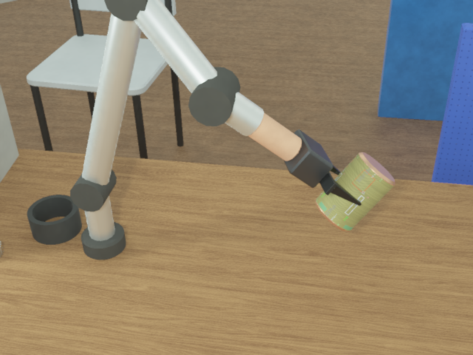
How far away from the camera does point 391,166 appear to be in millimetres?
2456

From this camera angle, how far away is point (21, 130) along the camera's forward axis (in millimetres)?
2757

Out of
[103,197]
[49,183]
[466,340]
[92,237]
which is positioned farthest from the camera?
[49,183]

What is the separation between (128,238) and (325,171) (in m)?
0.446

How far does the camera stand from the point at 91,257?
1121 millimetres

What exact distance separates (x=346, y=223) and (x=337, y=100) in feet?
6.683

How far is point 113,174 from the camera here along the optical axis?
108.6cm

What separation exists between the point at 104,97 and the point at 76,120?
6.415 feet

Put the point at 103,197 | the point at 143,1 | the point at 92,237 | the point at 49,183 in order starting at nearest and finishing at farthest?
1. the point at 143,1
2. the point at 103,197
3. the point at 92,237
4. the point at 49,183

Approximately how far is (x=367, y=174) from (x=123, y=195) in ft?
1.840

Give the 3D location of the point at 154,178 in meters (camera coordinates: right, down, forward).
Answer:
(-0.178, 0.002, 1.335)

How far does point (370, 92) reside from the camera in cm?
298.9

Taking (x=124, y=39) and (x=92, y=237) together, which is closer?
(x=124, y=39)

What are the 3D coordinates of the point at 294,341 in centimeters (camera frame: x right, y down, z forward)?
(9.0, 25.4, 96.1)

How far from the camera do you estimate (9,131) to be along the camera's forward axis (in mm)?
1371

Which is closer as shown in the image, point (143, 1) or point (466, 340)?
point (143, 1)

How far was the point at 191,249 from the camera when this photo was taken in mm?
1142

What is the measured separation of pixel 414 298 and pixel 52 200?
0.697m

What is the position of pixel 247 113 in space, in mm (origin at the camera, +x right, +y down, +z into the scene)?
(15, -89, 858)

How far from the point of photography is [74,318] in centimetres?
101.0

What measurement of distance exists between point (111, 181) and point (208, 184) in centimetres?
28.3

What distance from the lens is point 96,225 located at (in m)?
1.094
